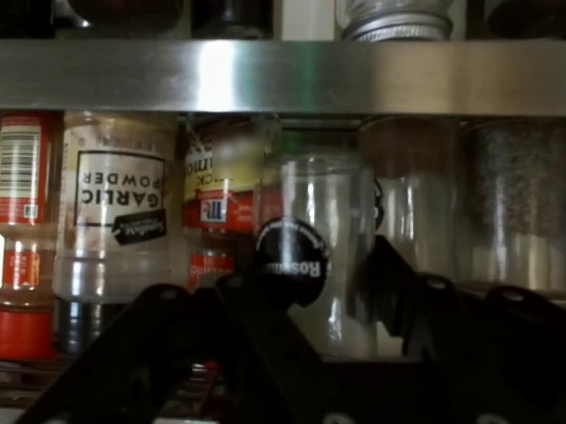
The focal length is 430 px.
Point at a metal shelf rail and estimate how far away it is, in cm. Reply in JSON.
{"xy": [83, 76], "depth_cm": 14.9}
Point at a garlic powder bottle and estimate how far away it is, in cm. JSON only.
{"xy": [115, 176], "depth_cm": 15.6}
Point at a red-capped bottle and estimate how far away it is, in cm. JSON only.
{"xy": [21, 330], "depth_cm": 17.9}
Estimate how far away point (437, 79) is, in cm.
14.1
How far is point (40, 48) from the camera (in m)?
0.150
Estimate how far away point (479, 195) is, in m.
0.186
